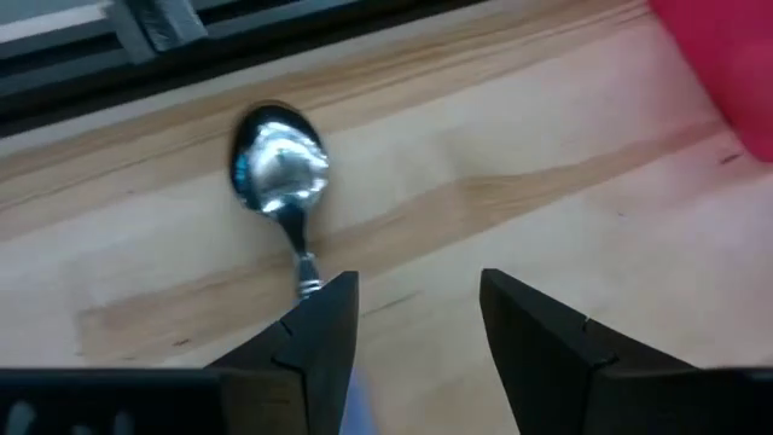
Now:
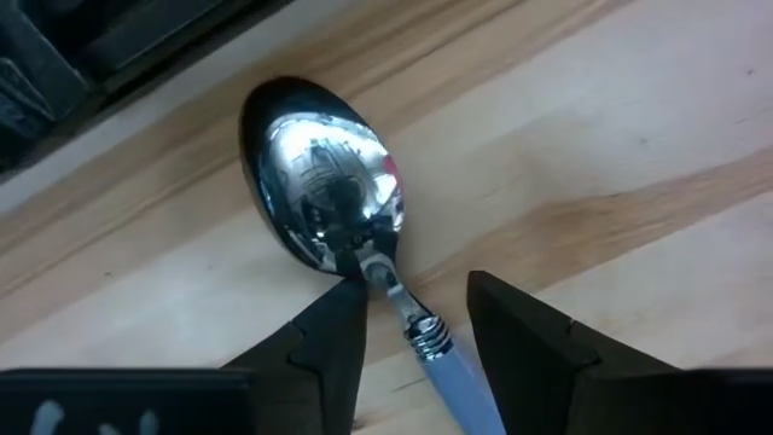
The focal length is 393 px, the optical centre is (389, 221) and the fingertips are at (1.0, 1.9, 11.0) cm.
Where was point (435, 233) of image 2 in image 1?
[369, 192]
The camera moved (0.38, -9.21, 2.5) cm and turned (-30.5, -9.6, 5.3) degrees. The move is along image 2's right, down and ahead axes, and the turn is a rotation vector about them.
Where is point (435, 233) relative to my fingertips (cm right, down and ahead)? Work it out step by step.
In image 1: (369, 192)
Lens distortion: small
Without the rotation = (369, 192) rotated by (30.5, 9.6, -5.3) degrees = (425, -53)
Parallax in y = -53 - 233 = -286 px
Pixels from centre = -53 - 221 = -274 px
Depth = (focal length * move down - pixels from centre * move ahead) / parallax = (393 * (-9.21) - (-274) * 2.5) / (-286) = (-3619.53 - (-685)) / (-286) = -2934.53 / (-286) = 10.3 cm
Right of the camera = (x - centre x) * depth / focal length = (435 - 389) * 10.3 / 393 = 1.2 cm
Down from the camera = (y - centre y) * depth / focal length = (233 - 221) * 10.3 / 393 = 0.3 cm
From the fingertips = (right, down, depth) - fingertips = (1.2, 0.3, 10.3) - (1.0, 1.9, 11.0) = (0.2, -1.6, -0.7) cm
Would the fingertips close on that exact spot? maybe
